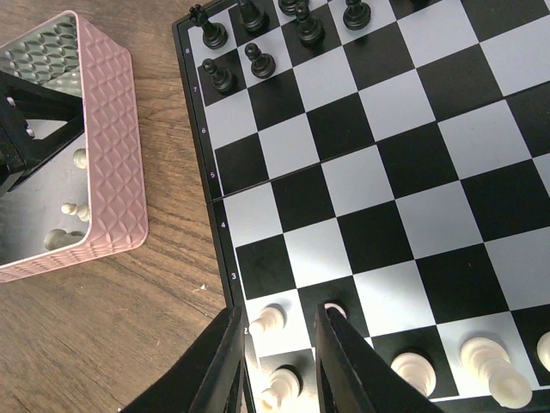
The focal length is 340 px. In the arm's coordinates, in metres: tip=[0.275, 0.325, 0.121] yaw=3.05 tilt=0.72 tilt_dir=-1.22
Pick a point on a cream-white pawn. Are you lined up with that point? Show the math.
Cream-white pawn: pixel (484, 357)
Where the gripper would land if lowered vertically: (337, 303)
Offset right in the picture ≈ 0.063 m
Offset up in the picture ≈ -0.020 m
Picture right, in the arm's axes = (cos(yaw), sin(yaw)) = (cos(3.05), sin(3.05)) = (-0.996, 0.091)
Picture up, in the arm's axes = (-sin(yaw), cos(yaw)) = (-0.091, -0.996)
Move = offset right · picture right + offset up · picture up = 0.063 · (-0.996, 0.091) + (-0.020) · (-0.091, -0.996) = (-0.061, 0.026) m
Target = tip + move = (0.275, 0.325) + (-0.061, 0.026) = (0.214, 0.351) m
Length of the move = √((-0.061)² + 0.026²) = 0.066 m
Lined up (within 0.02 m)? 0.066 ≥ 0.02, so no
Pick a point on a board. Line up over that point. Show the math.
Board: pixel (375, 175)
Where the gripper would land if lowered vertically: (337, 303)
Offset right in the picture ≈ 0.023 m
Offset up in the picture ≈ 0.065 m
Picture right, in the arm's axes = (cos(yaw), sin(yaw)) = (cos(3.05), sin(3.05)) = (-0.996, 0.091)
Picture up, in the arm's axes = (-sin(yaw), cos(yaw)) = (-0.091, -0.996)
Move = offset right · picture right + offset up · picture up = 0.023 · (-0.996, 0.091) + 0.065 · (-0.091, -0.996) = (-0.029, -0.063) m
Target = tip + move = (0.275, 0.325) + (-0.029, -0.063) = (0.246, 0.262) m
Length of the move = √((-0.029)² + (-0.063)²) = 0.069 m
Lined up already (within 0.02 m)? 0.069 ≥ 0.02, so no
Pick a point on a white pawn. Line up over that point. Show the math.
White pawn: pixel (284, 391)
Where the gripper would land if lowered vertically: (337, 303)
Offset right in the picture ≈ -0.026 m
Offset up in the picture ≈ -0.044 m
Picture right, in the arm's axes = (cos(yaw), sin(yaw)) = (cos(3.05), sin(3.05)) = (-0.996, 0.091)
Picture up, in the arm's axes = (-sin(yaw), cos(yaw)) = (-0.091, -0.996)
Move = offset right · picture right + offset up · picture up = -0.026 · (-0.996, 0.091) + (-0.044) · (-0.091, -0.996) = (0.030, 0.041) m
Target = tip + move = (0.275, 0.325) + (0.030, 0.041) = (0.305, 0.366) m
Length of the move = √(0.030² + 0.041²) = 0.051 m
Lined up already (within 0.02 m)? 0.051 ≥ 0.02, so no
